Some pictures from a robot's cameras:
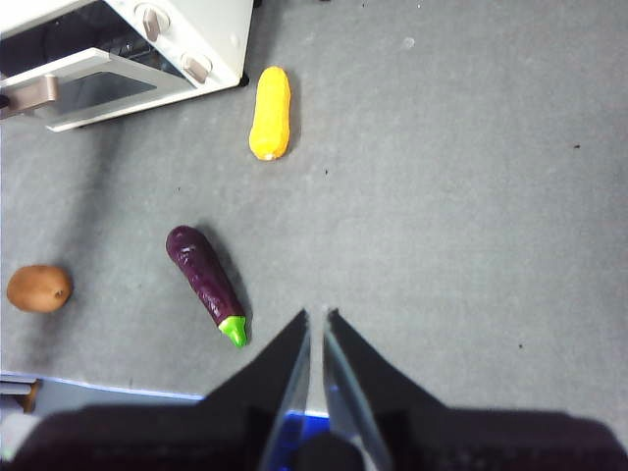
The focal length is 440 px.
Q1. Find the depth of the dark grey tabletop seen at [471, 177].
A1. 0.436 m.

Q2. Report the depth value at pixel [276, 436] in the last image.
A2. 0.075 m.

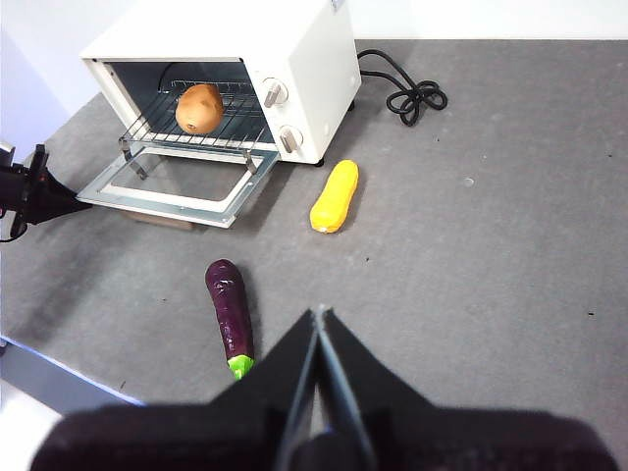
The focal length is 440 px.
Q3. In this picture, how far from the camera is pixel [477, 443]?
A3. 0.053 m.

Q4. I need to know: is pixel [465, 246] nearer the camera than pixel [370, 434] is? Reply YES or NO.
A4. NO.

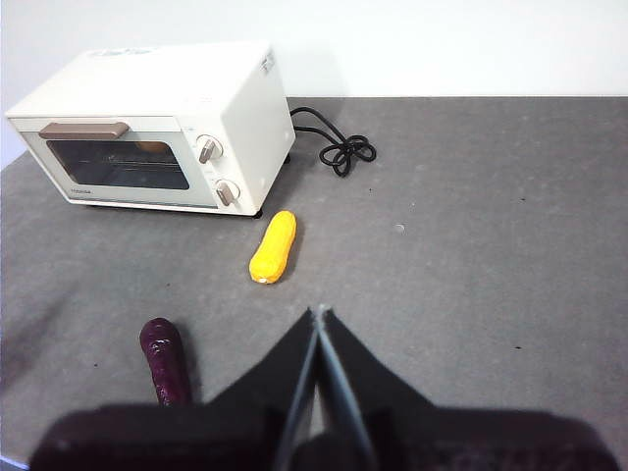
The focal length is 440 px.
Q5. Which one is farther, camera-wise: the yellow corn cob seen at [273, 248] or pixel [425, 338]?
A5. The yellow corn cob seen at [273, 248].

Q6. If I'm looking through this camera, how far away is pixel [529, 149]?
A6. 0.721 m.

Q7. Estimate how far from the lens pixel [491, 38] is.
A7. 0.776 m.

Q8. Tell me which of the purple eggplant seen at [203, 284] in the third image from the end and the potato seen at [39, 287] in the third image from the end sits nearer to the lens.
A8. The purple eggplant.

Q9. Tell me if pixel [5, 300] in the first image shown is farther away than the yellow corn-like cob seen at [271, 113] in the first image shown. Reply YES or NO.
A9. YES.

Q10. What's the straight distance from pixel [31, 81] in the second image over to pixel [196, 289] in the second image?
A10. 1.176 m.

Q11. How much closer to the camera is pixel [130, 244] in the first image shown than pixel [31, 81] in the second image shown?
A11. 0.760 m.

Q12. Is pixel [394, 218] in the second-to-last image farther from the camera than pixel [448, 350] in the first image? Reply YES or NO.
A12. YES.

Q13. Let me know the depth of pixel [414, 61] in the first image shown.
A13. 0.513 m.

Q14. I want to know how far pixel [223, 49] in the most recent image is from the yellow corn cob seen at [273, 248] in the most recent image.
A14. 0.327 m.

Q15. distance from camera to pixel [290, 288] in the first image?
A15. 0.475 m.

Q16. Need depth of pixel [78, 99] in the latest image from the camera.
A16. 0.642 m.

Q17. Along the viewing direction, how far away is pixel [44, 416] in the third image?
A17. 0.521 m.

